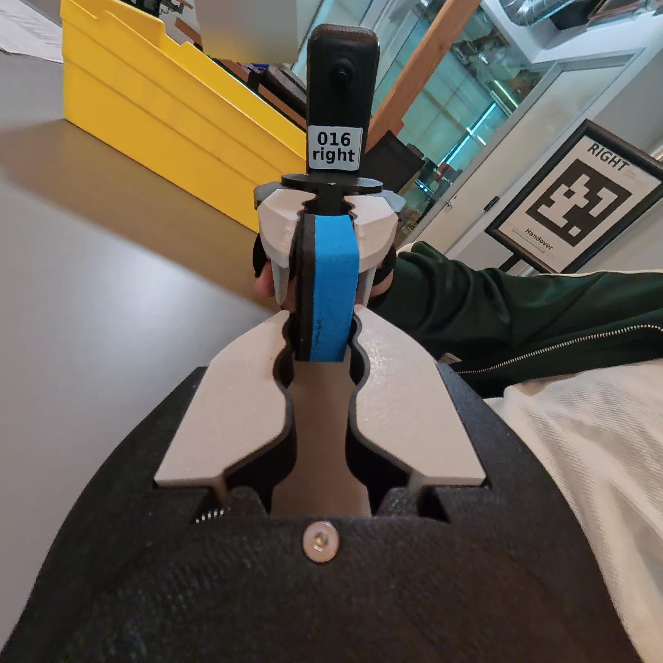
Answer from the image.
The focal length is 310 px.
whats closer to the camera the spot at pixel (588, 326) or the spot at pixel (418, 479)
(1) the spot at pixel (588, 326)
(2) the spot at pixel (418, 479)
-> 2
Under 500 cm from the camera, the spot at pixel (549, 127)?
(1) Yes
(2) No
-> 1
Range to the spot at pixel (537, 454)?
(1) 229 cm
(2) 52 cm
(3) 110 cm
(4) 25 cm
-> 4
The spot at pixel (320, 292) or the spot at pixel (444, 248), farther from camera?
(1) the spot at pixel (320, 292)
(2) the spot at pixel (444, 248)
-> 2
